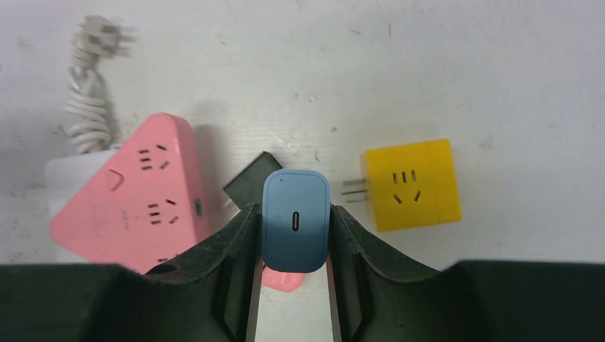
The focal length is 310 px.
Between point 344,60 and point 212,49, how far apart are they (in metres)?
0.124

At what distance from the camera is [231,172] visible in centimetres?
28.8

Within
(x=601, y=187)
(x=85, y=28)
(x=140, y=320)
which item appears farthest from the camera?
(x=85, y=28)

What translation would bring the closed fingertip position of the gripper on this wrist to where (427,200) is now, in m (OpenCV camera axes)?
(0.091, 0.003, 0.064)

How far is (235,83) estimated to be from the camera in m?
0.288

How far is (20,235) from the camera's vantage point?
1.015 ft

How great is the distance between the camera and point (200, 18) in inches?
11.47

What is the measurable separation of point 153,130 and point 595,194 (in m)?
0.363

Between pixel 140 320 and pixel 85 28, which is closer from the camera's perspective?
pixel 140 320

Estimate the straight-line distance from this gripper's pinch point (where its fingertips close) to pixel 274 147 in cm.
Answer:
14.2

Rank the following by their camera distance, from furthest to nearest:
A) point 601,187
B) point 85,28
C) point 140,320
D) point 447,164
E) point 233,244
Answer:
point 85,28
point 601,187
point 447,164
point 233,244
point 140,320

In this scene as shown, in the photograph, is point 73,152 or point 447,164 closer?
point 447,164

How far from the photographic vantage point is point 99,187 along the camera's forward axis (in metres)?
0.236

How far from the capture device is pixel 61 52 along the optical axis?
0.305m

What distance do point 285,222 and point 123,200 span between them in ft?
0.550

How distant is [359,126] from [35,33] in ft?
1.102

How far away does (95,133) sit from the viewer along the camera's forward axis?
282mm

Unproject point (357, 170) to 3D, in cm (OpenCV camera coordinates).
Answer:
(5.1, 0.0, 27.7)

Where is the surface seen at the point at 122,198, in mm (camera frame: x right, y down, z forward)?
(-136, 21, 234)

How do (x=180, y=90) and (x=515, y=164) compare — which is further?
(x=180, y=90)

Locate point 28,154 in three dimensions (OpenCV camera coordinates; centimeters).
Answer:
(-27.5, -1.6, 30.9)

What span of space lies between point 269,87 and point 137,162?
129mm

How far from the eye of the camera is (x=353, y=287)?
8.1 centimetres

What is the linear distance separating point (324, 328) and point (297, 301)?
0.034m

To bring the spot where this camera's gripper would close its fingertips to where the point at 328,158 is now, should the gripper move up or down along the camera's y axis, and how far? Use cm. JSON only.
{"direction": "up", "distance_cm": 2.9}

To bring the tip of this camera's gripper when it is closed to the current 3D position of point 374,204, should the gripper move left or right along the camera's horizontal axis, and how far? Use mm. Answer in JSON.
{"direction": "right", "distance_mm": 55}

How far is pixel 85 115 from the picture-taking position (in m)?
0.279
